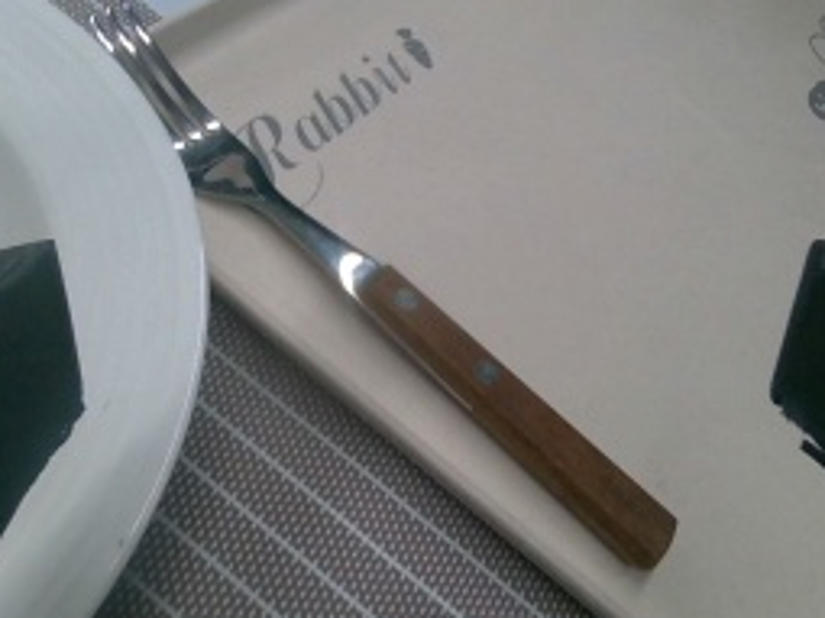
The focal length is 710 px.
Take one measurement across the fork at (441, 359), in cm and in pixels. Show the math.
Real size: about 21.7 cm
Edges: (92, 32), (656, 561)
Size in the image = sqrt((656 - 92)^2 + (561 - 32)^2) = 773 px
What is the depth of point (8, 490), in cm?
7.3
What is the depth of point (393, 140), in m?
0.22
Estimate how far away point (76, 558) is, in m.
0.11
